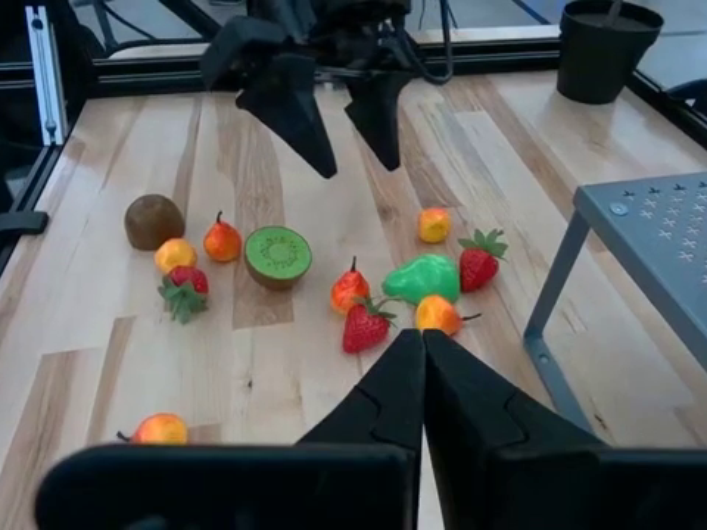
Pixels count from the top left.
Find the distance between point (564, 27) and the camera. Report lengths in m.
Approx. 0.587 metres
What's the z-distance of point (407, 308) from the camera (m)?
Approx. 0.373 metres
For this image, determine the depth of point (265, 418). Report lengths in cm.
Approx. 30.8 centimetres
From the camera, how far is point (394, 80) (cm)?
Approx. 37.5 centimetres
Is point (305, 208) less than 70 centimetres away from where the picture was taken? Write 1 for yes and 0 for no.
1
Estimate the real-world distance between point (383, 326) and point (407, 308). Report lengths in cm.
Approx. 4.7 centimetres
